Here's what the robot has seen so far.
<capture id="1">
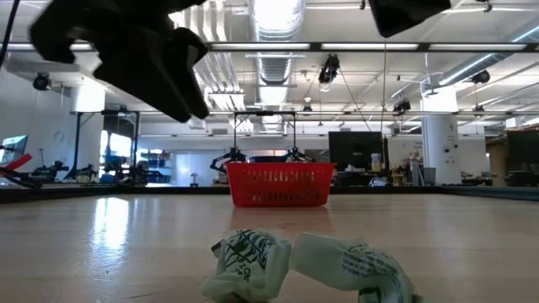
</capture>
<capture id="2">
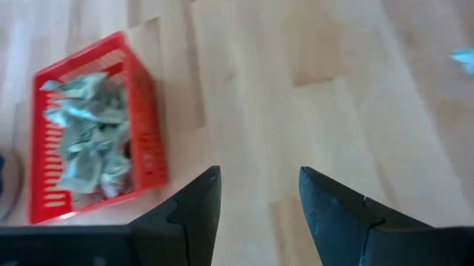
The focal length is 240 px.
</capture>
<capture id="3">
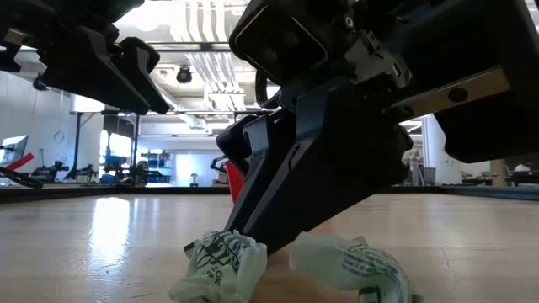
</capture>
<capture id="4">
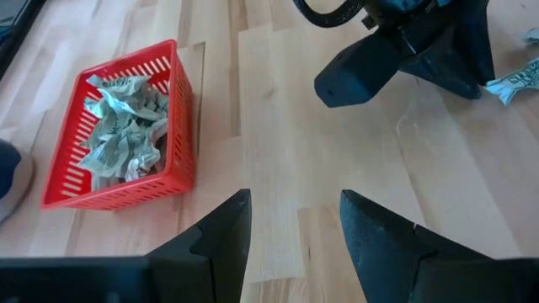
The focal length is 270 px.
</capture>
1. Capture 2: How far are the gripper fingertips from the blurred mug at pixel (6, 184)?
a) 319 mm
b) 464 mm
a)
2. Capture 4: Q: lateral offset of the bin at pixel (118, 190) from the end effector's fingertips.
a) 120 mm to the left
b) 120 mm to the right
a)
